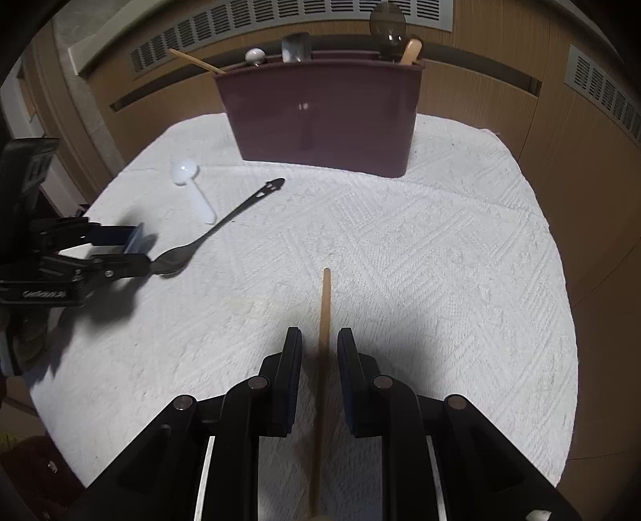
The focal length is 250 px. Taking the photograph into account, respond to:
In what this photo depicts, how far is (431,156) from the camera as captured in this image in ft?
0.725

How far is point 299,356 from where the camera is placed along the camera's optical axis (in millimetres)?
108

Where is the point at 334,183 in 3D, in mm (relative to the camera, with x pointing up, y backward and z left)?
(75, -202, -13)

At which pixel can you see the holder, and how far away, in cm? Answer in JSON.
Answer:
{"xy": [324, 120], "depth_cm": 17.6}

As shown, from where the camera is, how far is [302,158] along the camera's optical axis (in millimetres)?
218

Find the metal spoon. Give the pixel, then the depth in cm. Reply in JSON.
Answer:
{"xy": [176, 258], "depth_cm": 16.8}

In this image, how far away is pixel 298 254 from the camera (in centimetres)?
16.4

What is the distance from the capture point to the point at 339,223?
0.578ft

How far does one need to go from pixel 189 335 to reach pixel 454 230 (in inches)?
7.84

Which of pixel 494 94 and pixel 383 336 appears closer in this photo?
pixel 383 336

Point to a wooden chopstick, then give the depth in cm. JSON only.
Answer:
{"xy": [325, 295], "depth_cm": 14.5}

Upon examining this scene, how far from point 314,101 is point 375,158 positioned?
0.071 meters

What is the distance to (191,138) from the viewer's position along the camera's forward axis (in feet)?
1.015

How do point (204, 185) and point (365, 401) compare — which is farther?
point (204, 185)

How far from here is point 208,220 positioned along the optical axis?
0.628 feet

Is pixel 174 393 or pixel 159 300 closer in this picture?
pixel 174 393

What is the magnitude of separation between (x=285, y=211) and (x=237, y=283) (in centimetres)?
7.0

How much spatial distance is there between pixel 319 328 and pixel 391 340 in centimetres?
4.0

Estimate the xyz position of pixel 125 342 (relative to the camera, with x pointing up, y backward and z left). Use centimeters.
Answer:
(-5.3, -13.6, 14.5)

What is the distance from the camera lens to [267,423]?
0.198ft
